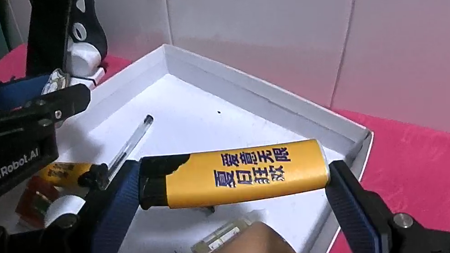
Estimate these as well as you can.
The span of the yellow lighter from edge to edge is 2 cm.
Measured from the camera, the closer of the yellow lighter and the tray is the yellow lighter.
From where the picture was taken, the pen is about 26 cm away.
